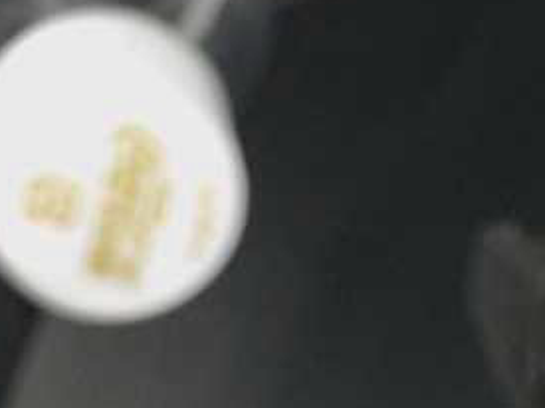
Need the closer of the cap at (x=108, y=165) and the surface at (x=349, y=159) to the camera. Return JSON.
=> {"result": "cap at (x=108, y=165)"}
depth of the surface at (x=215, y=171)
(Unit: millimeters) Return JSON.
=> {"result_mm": 144}
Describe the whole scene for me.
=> The photo is a blurry close-up with a white, rounded object bearing gold markings at the left. The rest is mostly a dark, nearly black surface, with a dim greyish-brown shape at the right edge and a lighter grey patch near the bottom left.
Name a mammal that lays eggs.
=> The platypus is a mammal that lays eggs.
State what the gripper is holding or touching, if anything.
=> It's too blurry and close-up to tell, as no gripper fingers can be clearly made out holding or touching anything.
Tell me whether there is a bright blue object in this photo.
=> No, nothing bright blue is visible.
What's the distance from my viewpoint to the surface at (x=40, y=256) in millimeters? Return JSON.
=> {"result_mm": 143}
